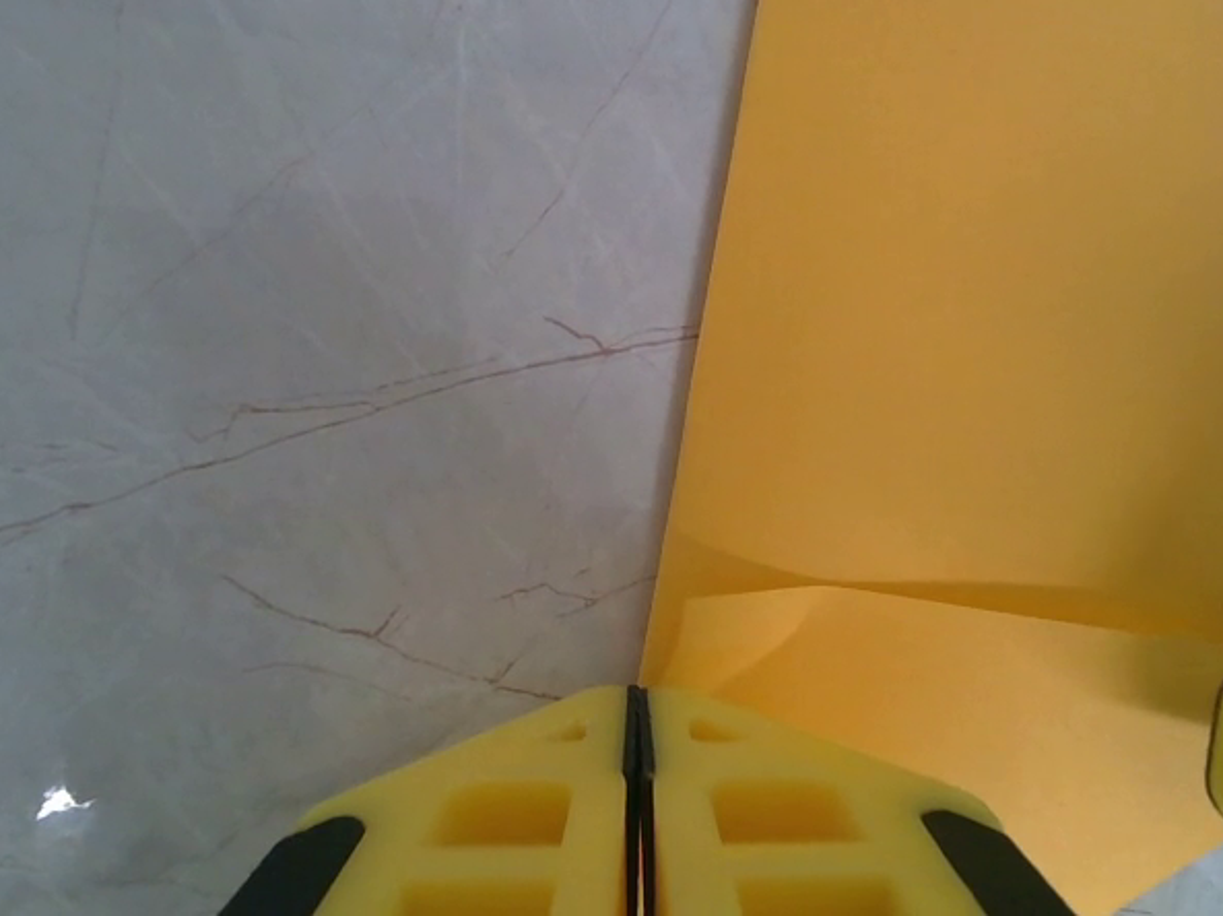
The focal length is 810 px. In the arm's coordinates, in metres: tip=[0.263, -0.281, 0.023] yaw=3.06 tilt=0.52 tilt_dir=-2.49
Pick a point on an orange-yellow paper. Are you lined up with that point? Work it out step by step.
Orange-yellow paper: at (999, 374)
Where the gripper would land: (624, 713)
Offset right in the picture ≈ 0.053 m
Offset up in the picture ≈ 0.039 m
Picture right, in the arm's axes = (cos(yaw), sin(yaw)) = (cos(3.06), sin(3.06)) = (-0.997, 0.082)
Picture up, in the arm's axes = (-sin(yaw), cos(yaw)) = (-0.082, -0.997)
Move = offset right × picture right + offset up × picture up = 0.053 × (-0.997, 0.082) + 0.039 × (-0.082, -0.997) = (-0.056, -0.035) m
Target = tip + move = (0.263, -0.281) + (-0.056, -0.035) = (0.207, -0.316) m
Length of the move = √((-0.056)² + (-0.035)²) = 0.066 m
Lined up (within 0.02 m)? 0.066 ≥ 0.02, so no
